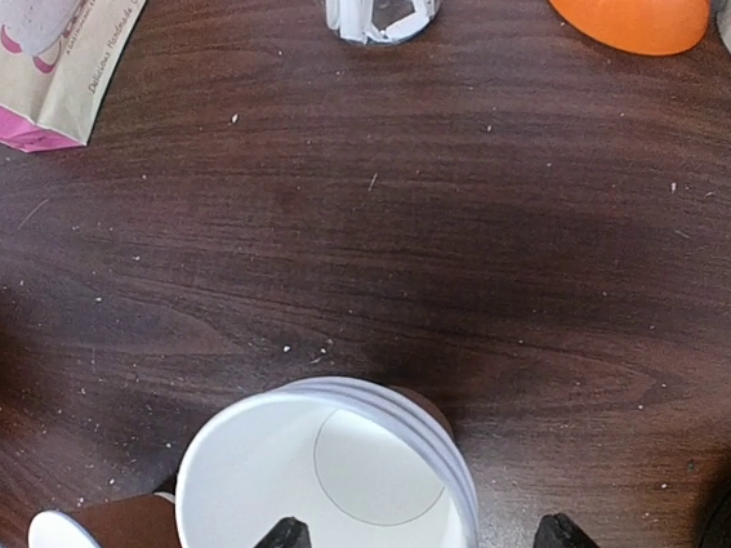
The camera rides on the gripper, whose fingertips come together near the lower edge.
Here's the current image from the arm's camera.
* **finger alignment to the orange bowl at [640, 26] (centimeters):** 12.7 to the right / 15.8 up
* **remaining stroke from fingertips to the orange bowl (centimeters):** 17.8
